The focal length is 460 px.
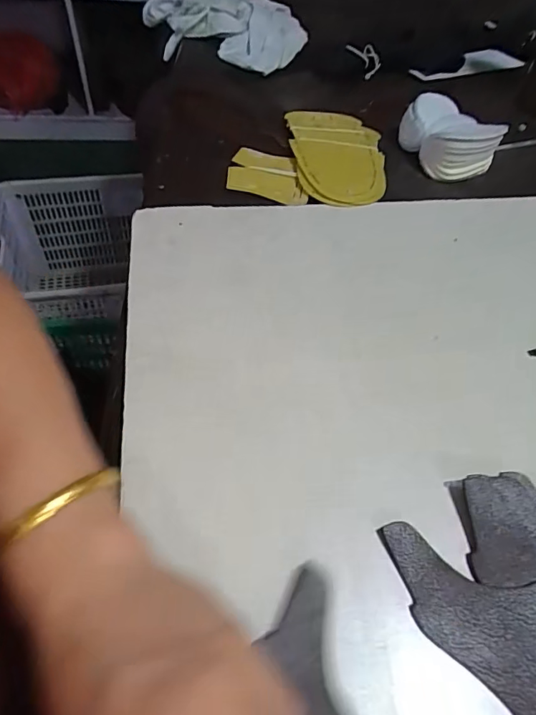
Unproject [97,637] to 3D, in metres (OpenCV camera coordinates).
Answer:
(-0.063, 0.104, 0.172)

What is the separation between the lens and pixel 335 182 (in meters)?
0.470

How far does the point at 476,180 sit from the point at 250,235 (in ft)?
0.955

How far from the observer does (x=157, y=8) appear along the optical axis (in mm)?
788

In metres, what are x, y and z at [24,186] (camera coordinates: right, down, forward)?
(-0.635, -0.445, 1.207)

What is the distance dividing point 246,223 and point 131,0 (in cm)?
182.7

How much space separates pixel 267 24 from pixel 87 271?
93.2 centimetres

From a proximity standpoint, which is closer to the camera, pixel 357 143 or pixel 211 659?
pixel 211 659

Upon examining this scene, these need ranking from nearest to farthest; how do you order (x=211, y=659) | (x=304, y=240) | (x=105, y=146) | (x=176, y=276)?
(x=211, y=659), (x=176, y=276), (x=304, y=240), (x=105, y=146)

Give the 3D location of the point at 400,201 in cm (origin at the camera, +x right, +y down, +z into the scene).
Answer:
(13.5, -16.0, 47.5)

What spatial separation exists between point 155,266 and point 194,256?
0.035 meters

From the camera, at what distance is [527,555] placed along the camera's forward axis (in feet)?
0.871

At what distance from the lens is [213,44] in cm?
72.5

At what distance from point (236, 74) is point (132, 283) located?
1.506ft

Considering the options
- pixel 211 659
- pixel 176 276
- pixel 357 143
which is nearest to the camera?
pixel 211 659

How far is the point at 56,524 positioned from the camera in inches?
7.74

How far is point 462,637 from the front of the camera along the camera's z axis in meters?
0.239

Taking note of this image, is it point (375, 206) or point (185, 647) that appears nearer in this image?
point (185, 647)

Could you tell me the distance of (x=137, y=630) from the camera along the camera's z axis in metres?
0.173

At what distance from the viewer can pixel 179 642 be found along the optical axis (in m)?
0.169

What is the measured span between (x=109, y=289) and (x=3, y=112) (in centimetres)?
132.8

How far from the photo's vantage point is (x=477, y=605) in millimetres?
245

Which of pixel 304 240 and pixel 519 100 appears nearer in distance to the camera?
pixel 304 240
